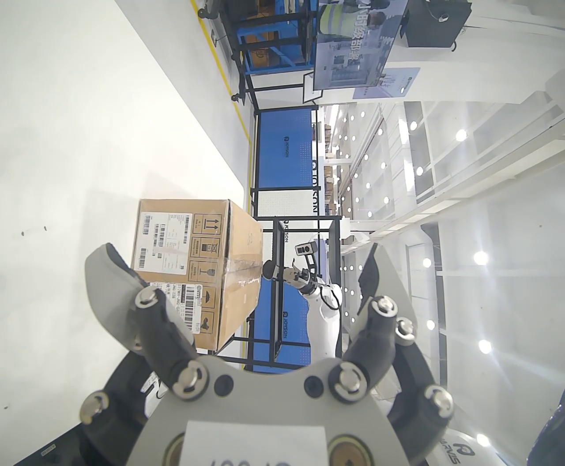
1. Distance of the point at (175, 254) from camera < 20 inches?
yes
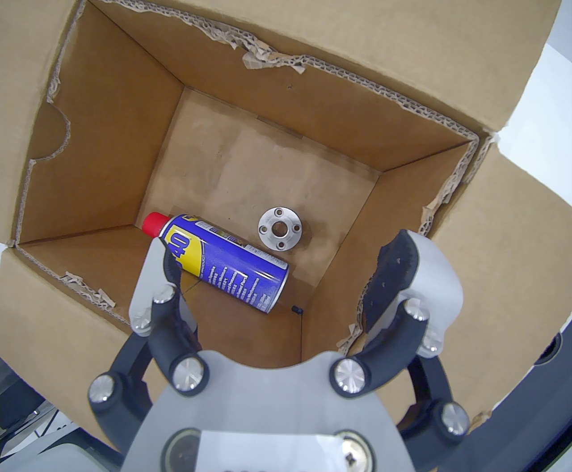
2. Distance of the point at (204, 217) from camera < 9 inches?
no
